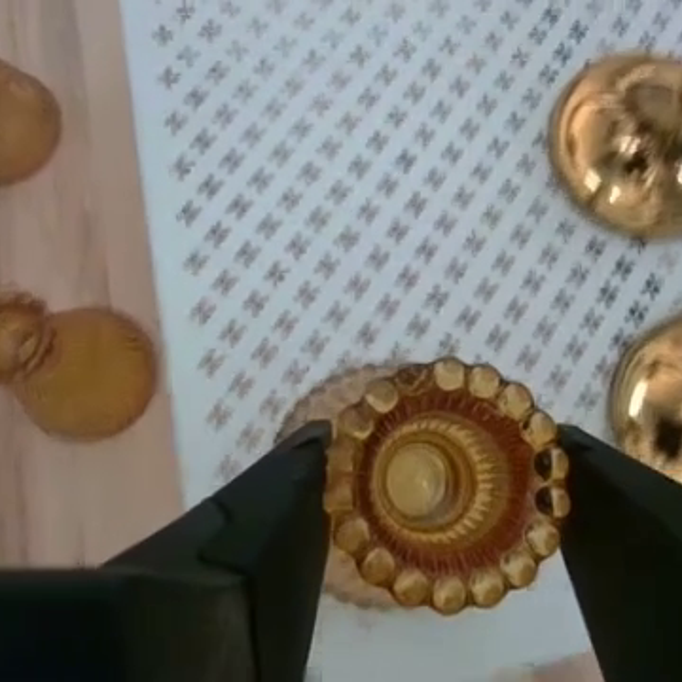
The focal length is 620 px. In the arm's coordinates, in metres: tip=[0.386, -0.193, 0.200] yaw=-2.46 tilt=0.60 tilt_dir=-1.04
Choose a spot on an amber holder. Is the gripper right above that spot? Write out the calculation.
Amber holder: at (440, 482)
Where the gripper would land: (442, 448)
Offset right in the picture: about -0.002 m
Offset up in the picture: about -0.006 m
Picture right, in the arm's axes = (cos(yaw), sin(yaw)) = (cos(-2.46), sin(-2.46)) = (-0.777, -0.630)
Picture up, in the arm's axes = (-sin(yaw), cos(yaw)) = (0.630, -0.777)
Move = offset right * picture right + offset up * picture up = -0.002 * (-0.777, -0.630) + (-0.006) * (0.630, -0.777) = (-0.002, 0.006) m
Target = tip + move = (0.386, -0.193) + (-0.002, 0.006) = (0.384, -0.187) m
Distance to move = sqrt((-0.002)^2 + 0.006^2) = 0.006 m
Lined up (within 0.02 m)? 0.006 < 0.02, so yes
